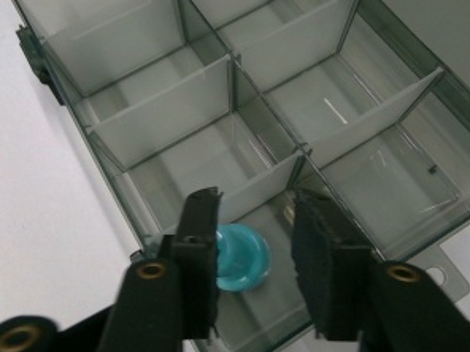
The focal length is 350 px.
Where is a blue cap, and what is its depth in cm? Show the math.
Location: (243, 260)
Edges: (243, 225), (243, 289)
Span in the image = 289 - 225 = 64 px
Physical span: about 1.8 cm
Distance from the camera = focal length * physical span / span in the image = 350 * 1.8 / 64 = 9.8 cm
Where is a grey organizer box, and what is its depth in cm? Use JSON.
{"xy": [258, 99], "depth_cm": 13.3}
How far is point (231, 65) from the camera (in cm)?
13.8
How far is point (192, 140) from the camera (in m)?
0.170
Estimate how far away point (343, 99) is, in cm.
17.2
